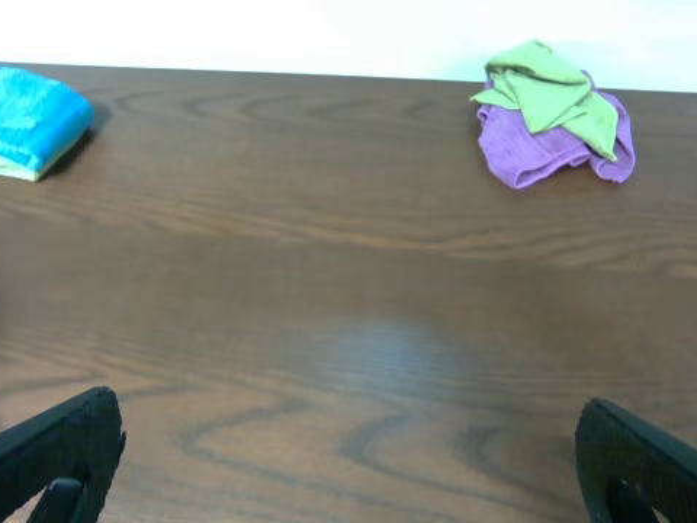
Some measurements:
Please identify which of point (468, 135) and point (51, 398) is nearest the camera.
Point (51, 398)
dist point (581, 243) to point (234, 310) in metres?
Around 0.376 metres
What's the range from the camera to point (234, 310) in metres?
Around 0.472 metres
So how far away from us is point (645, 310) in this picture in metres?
Around 0.457 metres
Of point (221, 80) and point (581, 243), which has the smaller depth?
Point (581, 243)
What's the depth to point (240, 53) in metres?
Around 0.749 metres
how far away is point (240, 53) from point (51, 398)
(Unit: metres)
Around 0.571 metres
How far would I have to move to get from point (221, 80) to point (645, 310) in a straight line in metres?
Around 0.658 metres
